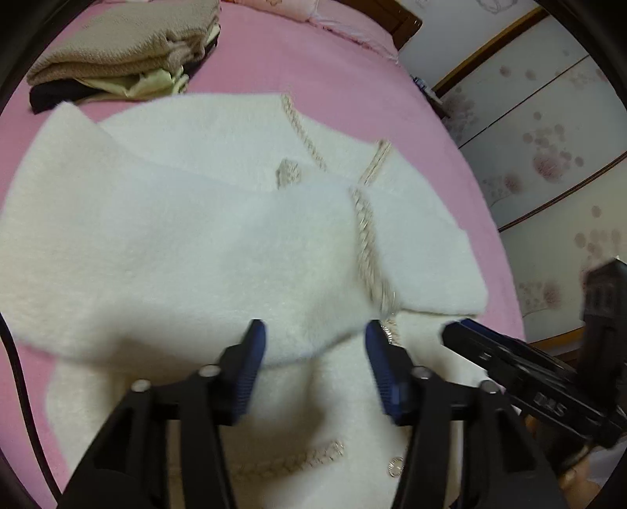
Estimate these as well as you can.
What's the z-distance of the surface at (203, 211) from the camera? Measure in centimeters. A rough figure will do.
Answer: 17 cm.
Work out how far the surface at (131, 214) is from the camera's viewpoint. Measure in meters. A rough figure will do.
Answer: 0.13 m.
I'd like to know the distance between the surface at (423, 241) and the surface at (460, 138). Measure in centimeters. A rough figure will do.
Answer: 157 cm.
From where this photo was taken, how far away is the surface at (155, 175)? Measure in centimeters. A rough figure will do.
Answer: 15 cm.
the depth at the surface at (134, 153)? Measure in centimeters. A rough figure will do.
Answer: 15 cm.
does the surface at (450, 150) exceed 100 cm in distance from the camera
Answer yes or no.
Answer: No.
